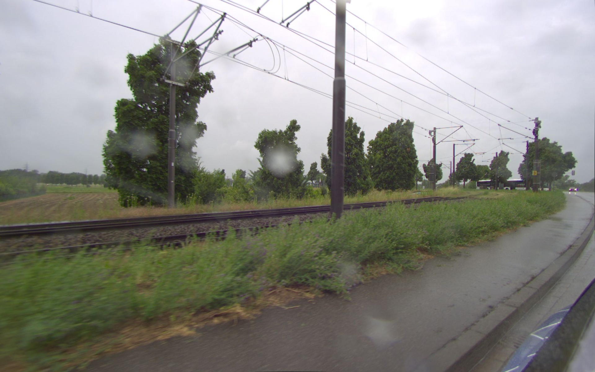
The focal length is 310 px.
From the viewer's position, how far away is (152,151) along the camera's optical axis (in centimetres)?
1520

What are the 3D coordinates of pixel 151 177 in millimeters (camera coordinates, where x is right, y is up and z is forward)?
(-7046, 220, 15274)

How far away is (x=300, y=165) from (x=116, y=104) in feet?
40.8

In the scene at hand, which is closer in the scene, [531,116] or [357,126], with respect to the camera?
[531,116]

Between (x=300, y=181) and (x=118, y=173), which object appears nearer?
(x=118, y=173)

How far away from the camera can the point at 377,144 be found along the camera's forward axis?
39.3 metres

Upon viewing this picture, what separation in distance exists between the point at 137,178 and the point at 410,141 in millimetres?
31878

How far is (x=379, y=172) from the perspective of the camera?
38772 mm

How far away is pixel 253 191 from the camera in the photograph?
4242cm

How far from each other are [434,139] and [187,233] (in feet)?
104

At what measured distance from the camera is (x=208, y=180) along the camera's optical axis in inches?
1446

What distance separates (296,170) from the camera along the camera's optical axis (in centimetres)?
2345

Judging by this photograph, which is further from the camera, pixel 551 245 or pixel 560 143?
pixel 560 143

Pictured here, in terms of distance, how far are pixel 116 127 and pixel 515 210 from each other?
1778cm

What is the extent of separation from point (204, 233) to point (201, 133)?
12.8 m

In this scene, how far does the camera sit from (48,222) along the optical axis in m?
9.41

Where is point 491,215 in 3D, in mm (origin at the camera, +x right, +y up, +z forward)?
(5211, -834, 8096)

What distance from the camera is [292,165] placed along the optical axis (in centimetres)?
2472

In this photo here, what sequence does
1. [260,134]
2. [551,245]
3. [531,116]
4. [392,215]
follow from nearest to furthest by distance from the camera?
1. [392,215]
2. [551,245]
3. [260,134]
4. [531,116]

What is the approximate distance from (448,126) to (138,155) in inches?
1205

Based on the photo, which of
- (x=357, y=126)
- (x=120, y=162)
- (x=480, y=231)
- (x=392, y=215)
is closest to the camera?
(x=392, y=215)

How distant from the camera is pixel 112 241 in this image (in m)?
7.05

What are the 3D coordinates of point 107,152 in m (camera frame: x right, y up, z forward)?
(-9.02, 1.41, 14.95)
